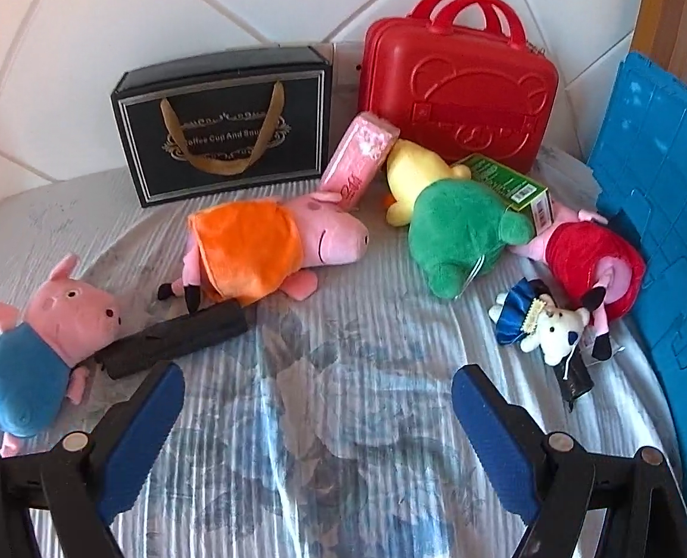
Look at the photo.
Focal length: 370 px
distance from camera to the black gift box at x=227, y=131	41.1 cm
direct distance the yellow plush at x=412, y=178–the pink packet at x=358, y=155	6.7 cm
pixel x=581, y=36 farther than the red case at x=459, y=83 by	11.8 cm
the green plush at x=459, y=232 distance from the black gift box at x=227, y=131	29.9 cm
est. distance the round table at x=293, y=488 to the green carton at x=513, y=184	39.7 cm
camera depth of the small white doll at x=555, y=327	30.9 cm
